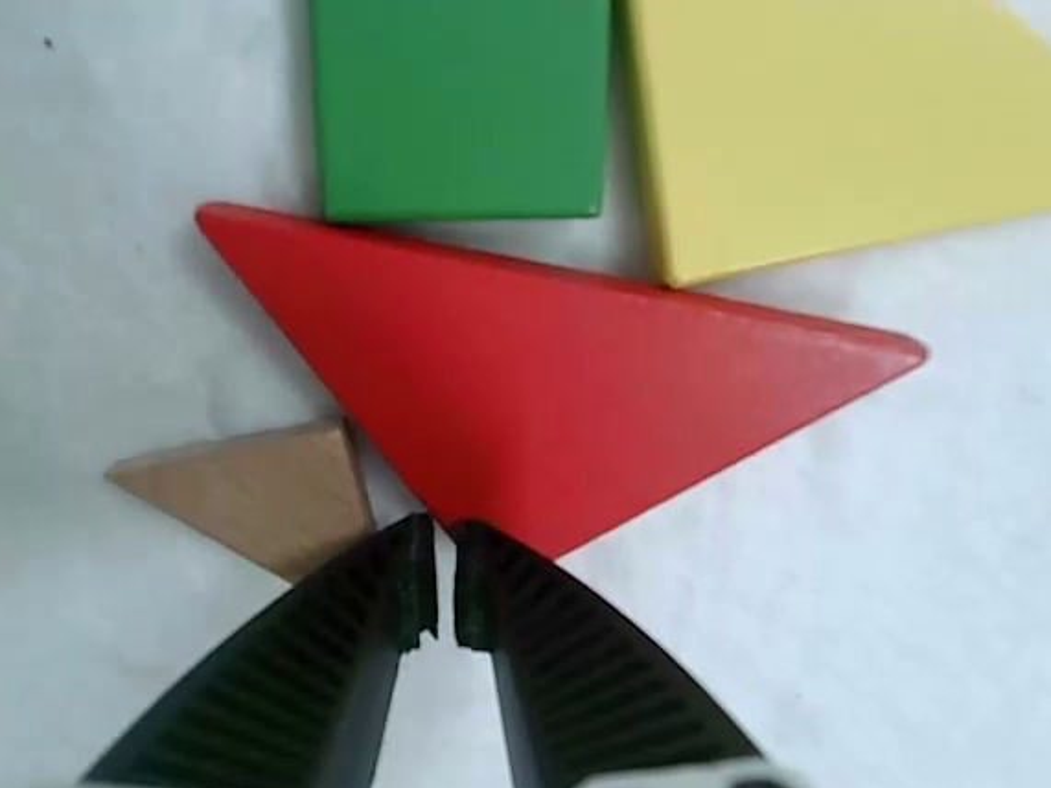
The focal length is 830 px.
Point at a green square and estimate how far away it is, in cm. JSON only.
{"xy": [455, 102], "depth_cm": 9.5}
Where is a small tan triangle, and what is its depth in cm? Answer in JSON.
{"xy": [260, 490], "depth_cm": 12.0}
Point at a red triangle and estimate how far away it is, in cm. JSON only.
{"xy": [545, 396], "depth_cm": 10.9}
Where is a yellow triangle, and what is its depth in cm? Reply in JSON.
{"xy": [803, 120], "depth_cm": 9.5}
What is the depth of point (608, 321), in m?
0.10
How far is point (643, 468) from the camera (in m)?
0.11
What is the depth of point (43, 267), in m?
0.12
